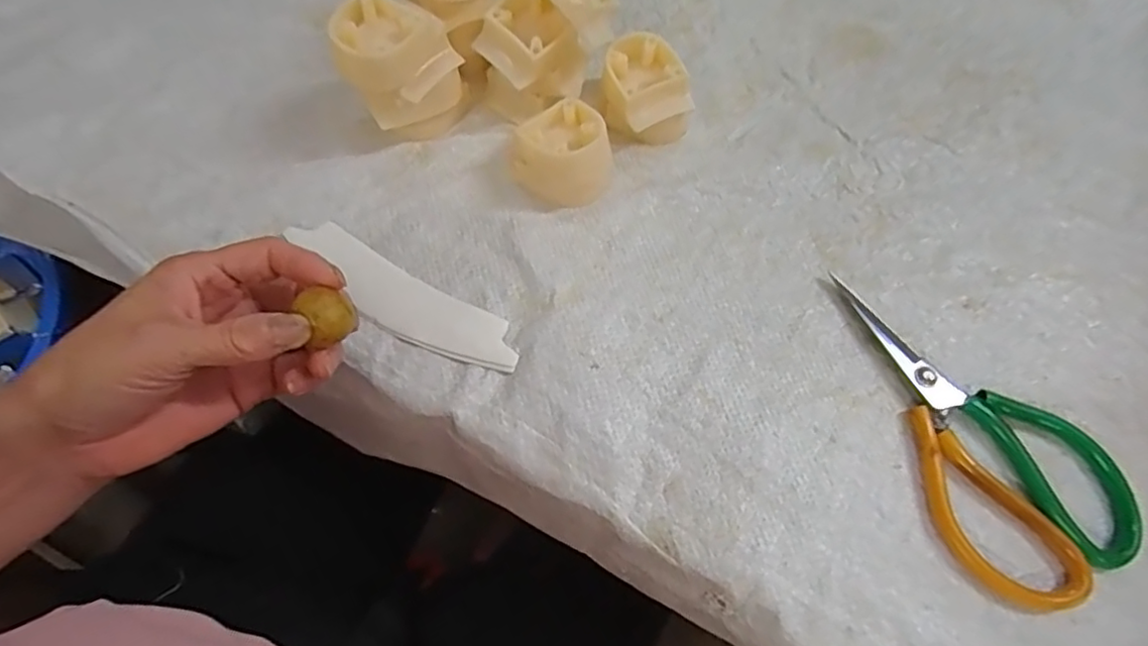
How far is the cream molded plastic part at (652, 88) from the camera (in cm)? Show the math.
Edges: (648, 32), (648, 144)
Actual span ≈ 7.3 cm
Span in the image = 144 − 32 = 112 px
Focal length ≈ 600 px
Depth = focal length × actual span ÷ span in the image = 600 × 7.3 ÷ 112 = 39.1 cm
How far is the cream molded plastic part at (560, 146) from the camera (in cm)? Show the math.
Edges: (568, 98), (568, 207)
Actual span ≈ 6.8 cm
Span in the image = 207 − 98 = 109 px
Depth = focal length × actual span ÷ span in the image = 600 × 6.8 ÷ 109 = 37.4 cm
